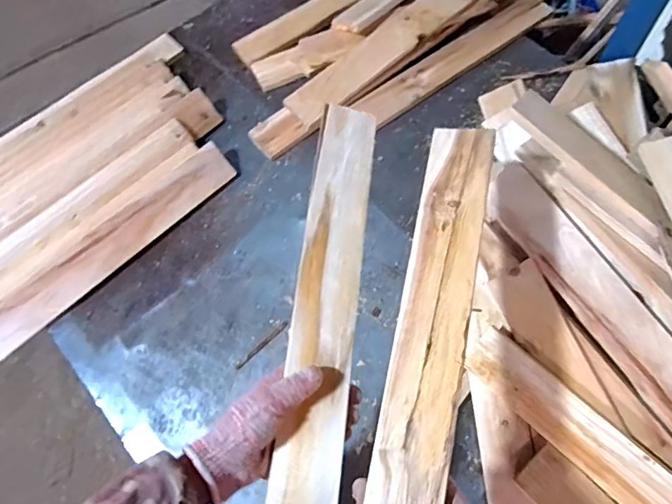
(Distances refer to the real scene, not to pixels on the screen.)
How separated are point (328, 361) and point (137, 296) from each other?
414 mm

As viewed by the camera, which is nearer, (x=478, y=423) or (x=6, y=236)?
(x=478, y=423)

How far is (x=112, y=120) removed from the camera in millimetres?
889

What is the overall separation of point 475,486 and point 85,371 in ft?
1.903

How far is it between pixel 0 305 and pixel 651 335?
0.885 meters

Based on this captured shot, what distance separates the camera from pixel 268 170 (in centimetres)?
87.0

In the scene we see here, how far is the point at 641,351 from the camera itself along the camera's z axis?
1.811 ft

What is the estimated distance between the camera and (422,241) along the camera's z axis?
49.4cm

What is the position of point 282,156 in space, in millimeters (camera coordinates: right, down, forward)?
(-92, -169, 878)

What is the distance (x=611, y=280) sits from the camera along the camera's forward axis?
573mm

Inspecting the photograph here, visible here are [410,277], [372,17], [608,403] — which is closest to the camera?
[410,277]

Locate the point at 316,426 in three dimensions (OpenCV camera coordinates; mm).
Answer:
(-18, 177, 496)

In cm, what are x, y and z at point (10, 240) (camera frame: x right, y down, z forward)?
(-49.7, -1.8, 79.8)

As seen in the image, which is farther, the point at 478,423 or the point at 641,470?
the point at 478,423

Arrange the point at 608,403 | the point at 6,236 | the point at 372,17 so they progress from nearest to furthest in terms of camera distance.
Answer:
the point at 608,403 → the point at 6,236 → the point at 372,17

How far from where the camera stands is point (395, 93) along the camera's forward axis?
89.5cm

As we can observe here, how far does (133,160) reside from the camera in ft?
2.789

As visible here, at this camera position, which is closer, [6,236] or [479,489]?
[479,489]

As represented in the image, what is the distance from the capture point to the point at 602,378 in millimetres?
573

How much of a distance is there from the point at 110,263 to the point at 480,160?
0.602 m

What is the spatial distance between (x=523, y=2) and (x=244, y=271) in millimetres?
767

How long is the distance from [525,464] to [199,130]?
29.31 inches

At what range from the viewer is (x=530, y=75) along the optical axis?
880mm
